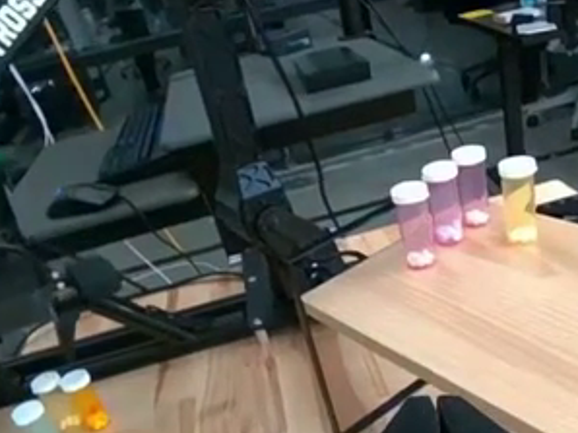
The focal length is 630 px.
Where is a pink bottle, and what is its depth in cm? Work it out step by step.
Location: (412, 195)
Endpoints: (406, 181), (426, 266)
Apparent size = sqrt((426 - 406)^2 + (266 - 181)^2) = 87 px
Physical size: about 6.5 cm
Distance from the camera = focal length * physical size / apparent size = 630 * 6.5 / 87 = 47.1 cm
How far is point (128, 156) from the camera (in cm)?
109.6
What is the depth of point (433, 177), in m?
0.47
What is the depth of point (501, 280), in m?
0.44
